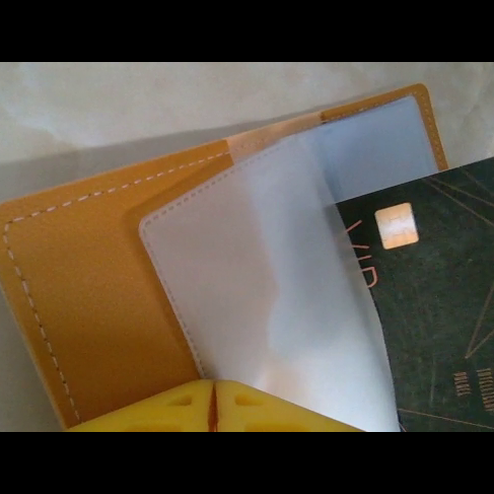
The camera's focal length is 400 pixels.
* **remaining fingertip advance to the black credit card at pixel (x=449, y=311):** 0.7 inches
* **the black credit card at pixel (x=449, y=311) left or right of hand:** Right
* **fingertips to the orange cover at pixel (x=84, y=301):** 1.5 inches
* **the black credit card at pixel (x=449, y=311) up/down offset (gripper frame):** Up: 0.5 inches
